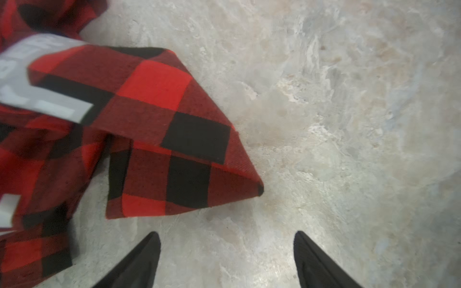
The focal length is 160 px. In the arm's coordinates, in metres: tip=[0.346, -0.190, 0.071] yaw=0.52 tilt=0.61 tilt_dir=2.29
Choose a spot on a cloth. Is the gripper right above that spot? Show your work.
Cloth: at (124, 97)
Going straight down, the gripper lands at: (234, 213)
Offset right in the picture ≈ -0.059 m
Offset up in the picture ≈ 0.079 m
Picture right, in the arm's axes = (cos(yaw), sin(yaw)) = (cos(0.52), sin(0.52)) = (0.868, 0.497)
Picture up, in the arm's axes = (-sin(yaw), cos(yaw)) = (-0.497, 0.868)
Move = offset right · picture right + offset up · picture up = -0.059 · (0.868, 0.497) + 0.079 · (-0.497, 0.868) = (-0.090, 0.039) m
Goal = tip + move = (0.346, -0.190) + (-0.090, 0.039) = (0.256, -0.151) m
Length of the move = √((-0.090)² + 0.039²) = 0.098 m
Lined up (within 0.02 m)? 0.098 ≥ 0.02, so no
